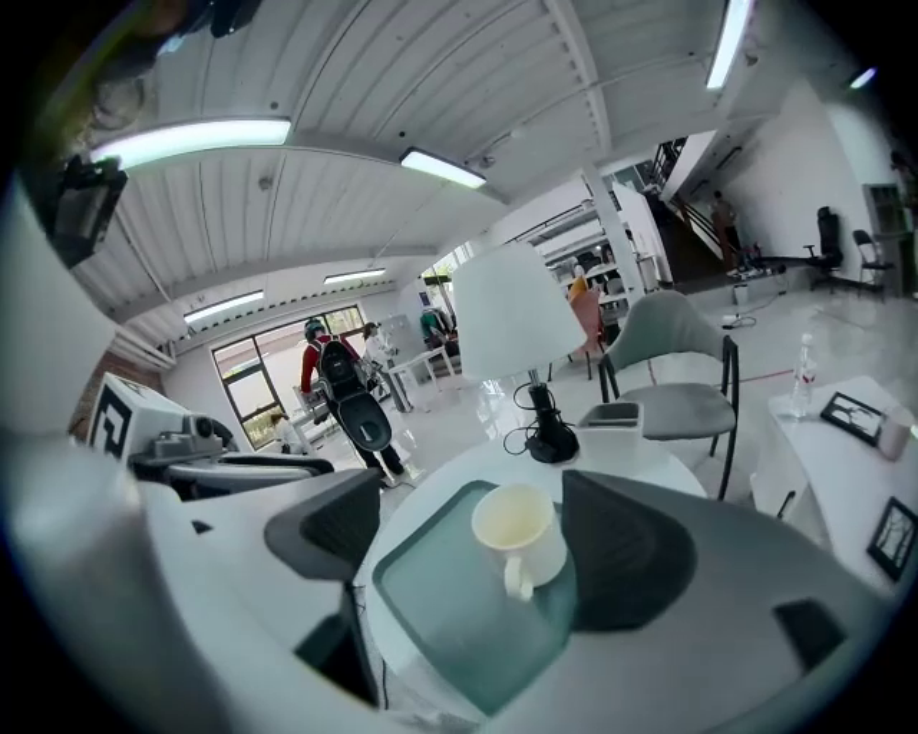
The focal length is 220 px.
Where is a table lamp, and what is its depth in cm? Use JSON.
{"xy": [518, 321], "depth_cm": 26.7}
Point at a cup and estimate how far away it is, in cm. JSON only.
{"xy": [514, 521], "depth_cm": 18.0}
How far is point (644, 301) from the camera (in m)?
0.76
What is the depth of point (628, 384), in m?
1.61
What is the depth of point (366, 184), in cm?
189.3
